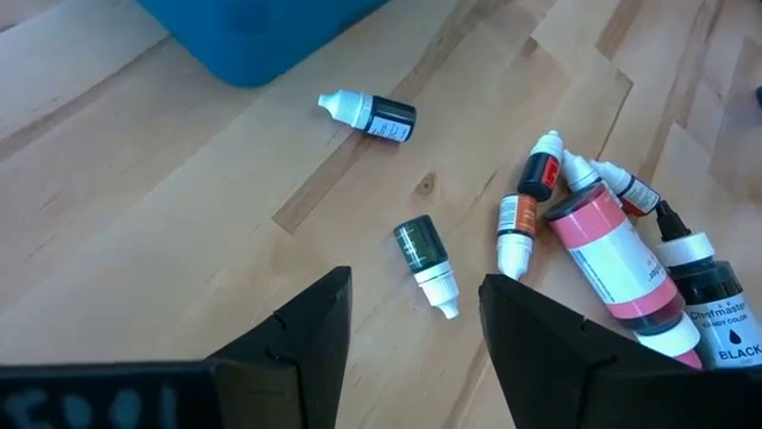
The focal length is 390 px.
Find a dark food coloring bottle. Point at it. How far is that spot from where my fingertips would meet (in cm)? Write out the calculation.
Where the fingertips would meet: at (419, 286), depth ≈ 11.0 cm
Dark food coloring bottle: at (372, 113), depth ≈ 18.8 cm
Forward = object depth - fingertip depth = 18.8 - 11.0 = 7.8 cm
Right of the fingertips ≈ -1.6 cm
Down from the fingertips ≈ -7.0 cm
Straight-line distance = sqrt(forward^2 + right^2 + down^2) = sqrt(7.8^2 + (-1.6)^2 + (-7.0)^2) = 10.6 cm
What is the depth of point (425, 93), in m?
0.224
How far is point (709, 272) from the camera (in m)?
0.219
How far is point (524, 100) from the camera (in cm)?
25.1
